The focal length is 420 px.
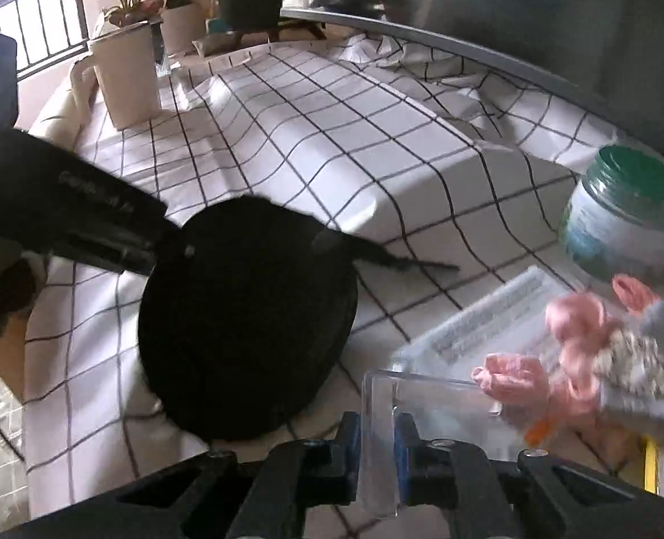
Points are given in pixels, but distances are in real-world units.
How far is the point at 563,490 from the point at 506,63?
363 millimetres

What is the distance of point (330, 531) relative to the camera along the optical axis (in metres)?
0.150

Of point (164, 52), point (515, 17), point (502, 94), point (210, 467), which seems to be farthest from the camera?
point (164, 52)

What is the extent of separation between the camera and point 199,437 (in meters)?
0.181

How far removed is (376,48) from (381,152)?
30.7 cm

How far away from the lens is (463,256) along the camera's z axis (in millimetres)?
271

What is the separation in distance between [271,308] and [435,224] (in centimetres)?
13.3

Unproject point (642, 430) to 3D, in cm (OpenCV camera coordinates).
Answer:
(12.7, 6.3, 13.1)

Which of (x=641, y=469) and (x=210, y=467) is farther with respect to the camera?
(x=641, y=469)

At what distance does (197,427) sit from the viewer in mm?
179

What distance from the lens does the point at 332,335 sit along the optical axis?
20.2 centimetres

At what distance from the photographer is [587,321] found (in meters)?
0.160

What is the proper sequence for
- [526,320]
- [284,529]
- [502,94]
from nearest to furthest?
[284,529] → [526,320] → [502,94]

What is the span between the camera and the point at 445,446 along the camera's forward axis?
3.43 inches

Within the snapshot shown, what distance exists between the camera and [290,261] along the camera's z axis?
0.704ft

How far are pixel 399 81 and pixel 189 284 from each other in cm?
34.8

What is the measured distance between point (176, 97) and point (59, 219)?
51.4 cm

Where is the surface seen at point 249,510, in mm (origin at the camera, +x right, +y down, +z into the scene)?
(-15, 40, 63)

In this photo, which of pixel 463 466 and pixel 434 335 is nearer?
pixel 463 466

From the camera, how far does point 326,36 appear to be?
841 millimetres

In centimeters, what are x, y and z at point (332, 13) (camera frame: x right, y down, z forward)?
(-0.9, -38.0, 54.8)

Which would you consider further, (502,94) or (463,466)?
(502,94)

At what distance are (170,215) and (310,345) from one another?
20.1cm
